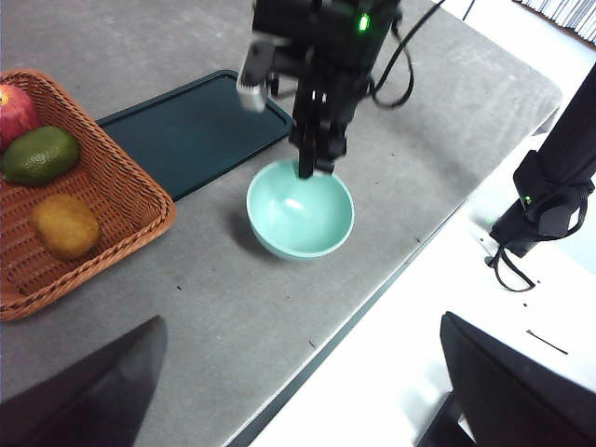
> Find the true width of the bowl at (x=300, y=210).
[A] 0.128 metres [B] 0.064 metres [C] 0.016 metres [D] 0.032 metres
A
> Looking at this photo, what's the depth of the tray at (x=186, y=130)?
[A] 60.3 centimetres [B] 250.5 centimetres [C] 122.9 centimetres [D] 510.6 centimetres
A
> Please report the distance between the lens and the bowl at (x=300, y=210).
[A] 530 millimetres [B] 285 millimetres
A
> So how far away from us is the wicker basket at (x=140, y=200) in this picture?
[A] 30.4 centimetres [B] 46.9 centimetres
B
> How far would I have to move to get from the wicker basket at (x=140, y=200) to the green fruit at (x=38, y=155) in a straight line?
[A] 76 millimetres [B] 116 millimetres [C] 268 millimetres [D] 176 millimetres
B
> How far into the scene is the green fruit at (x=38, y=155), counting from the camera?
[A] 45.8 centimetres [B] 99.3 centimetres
A
